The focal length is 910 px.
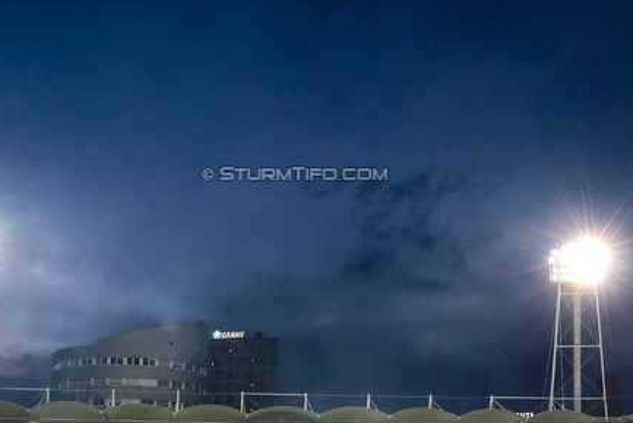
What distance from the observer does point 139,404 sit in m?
49.6

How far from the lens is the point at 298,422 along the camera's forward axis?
169 feet

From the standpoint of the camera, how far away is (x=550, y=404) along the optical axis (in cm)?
5294

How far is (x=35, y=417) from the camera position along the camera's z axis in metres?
51.1

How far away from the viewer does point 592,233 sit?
56433mm
